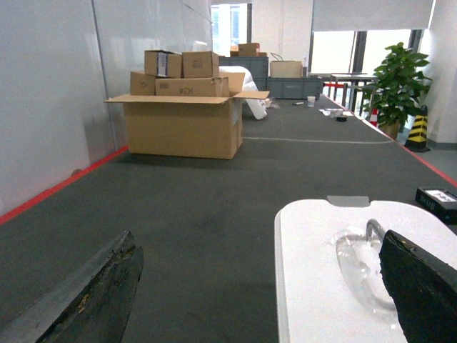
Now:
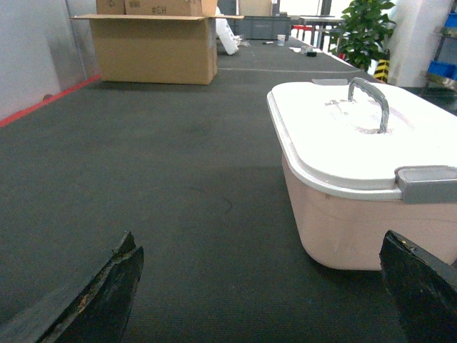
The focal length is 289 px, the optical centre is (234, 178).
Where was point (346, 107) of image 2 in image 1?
[361, 252]
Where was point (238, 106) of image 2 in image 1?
[258, 190]
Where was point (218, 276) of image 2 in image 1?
out of view
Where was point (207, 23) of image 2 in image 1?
[231, 103]
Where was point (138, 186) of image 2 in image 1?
[133, 306]
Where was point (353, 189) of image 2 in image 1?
out of view
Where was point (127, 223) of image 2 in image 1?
out of view
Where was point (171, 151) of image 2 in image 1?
[178, 254]
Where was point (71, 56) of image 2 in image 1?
[103, 131]
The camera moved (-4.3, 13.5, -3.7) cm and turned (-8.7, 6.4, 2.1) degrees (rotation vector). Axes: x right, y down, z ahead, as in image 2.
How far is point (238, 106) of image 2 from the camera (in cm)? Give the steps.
Same point in image 1: (258, 190)
Lens distortion: small
With the camera's turn undone = (258, 190) rotated by (8.7, -6.4, -2.1) degrees = (225, 146)
Parallax in y = 146 - 106 = 40 px
Pixels from centre = 146 - 178 = -32 px
Depth = (focal length × move down - pixels from centre × move ahead) / parallax = (289 × 13.5 - (-32) × (-3.7)) / 40 = (3901.5 - 118.4) / 40 = 3783.1 / 40 = 94.6 cm
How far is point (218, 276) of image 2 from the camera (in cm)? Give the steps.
Same point in image 1: out of view, so can't triangulate
Depth by eye ≈ 35.5 cm
